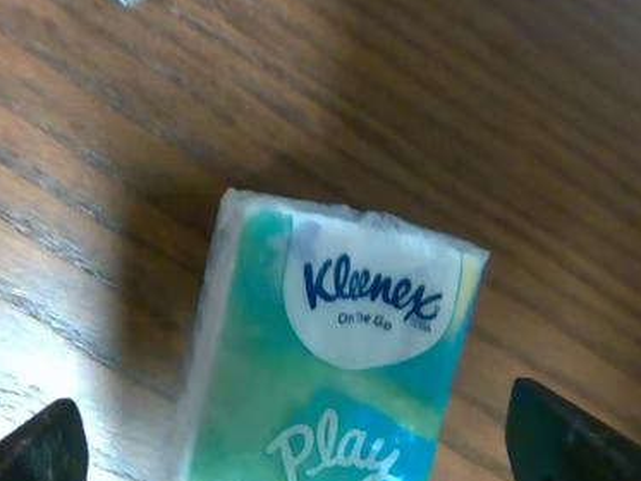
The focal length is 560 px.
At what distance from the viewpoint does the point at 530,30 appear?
13.7cm

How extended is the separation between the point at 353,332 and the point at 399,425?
20mm

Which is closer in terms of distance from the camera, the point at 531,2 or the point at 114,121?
the point at 114,121

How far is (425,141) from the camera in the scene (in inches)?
5.23

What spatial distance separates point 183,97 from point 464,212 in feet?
0.233

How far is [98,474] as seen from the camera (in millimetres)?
120

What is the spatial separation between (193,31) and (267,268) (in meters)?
0.058

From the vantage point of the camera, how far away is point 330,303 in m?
0.097

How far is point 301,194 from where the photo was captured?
0.415 feet

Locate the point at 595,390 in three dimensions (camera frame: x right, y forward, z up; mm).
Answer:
(71, 150, -39)

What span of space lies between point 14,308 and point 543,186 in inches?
4.95

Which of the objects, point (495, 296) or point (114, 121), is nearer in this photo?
point (114, 121)

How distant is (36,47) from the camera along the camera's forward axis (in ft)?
0.361

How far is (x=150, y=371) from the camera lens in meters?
0.121

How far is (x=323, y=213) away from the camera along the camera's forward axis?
0.098m

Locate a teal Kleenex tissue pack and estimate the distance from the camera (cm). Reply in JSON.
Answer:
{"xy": [329, 378], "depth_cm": 9.7}

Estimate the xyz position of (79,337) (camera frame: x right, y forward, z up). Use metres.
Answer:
(-0.052, 0.117, -0.021)

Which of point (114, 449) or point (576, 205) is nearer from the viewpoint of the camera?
point (114, 449)
